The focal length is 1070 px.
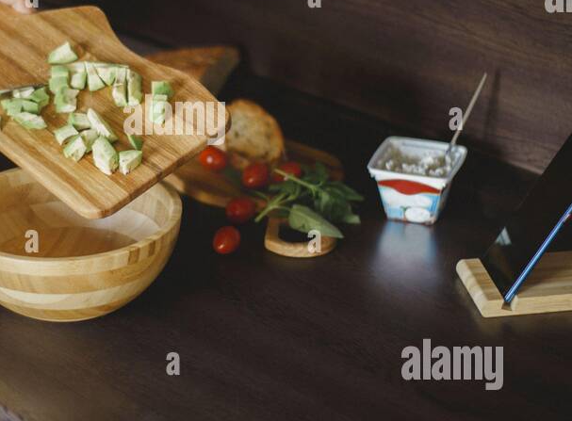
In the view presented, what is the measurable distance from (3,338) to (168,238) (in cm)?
21

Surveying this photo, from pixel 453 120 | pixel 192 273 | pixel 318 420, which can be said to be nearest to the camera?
pixel 318 420

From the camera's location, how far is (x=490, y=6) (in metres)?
1.42

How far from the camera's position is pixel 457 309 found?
1239 mm

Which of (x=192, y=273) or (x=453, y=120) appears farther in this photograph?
(x=453, y=120)

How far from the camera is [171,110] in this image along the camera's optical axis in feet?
3.98

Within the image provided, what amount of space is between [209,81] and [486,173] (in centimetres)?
41

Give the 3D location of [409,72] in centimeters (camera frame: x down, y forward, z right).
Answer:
(-19, 153, 17)

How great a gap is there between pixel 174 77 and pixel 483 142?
480mm

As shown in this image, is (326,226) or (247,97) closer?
(326,226)

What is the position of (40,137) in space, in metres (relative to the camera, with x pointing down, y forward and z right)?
(-0.08, 1.16, -0.27)

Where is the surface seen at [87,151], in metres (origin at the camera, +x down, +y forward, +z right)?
(-0.06, 1.15, -0.22)

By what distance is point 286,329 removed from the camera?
119 centimetres

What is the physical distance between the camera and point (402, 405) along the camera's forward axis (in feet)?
3.61

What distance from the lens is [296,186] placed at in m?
1.36

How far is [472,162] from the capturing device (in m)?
1.51

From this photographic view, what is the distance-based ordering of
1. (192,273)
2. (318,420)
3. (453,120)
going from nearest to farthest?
1. (318,420)
2. (192,273)
3. (453,120)

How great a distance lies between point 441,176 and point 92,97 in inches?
17.3

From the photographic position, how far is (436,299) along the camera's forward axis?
49.3 inches

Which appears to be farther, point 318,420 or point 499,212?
point 499,212

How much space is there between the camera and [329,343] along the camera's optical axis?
3.85 feet

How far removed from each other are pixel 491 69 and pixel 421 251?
294mm

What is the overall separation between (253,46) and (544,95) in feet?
1.48
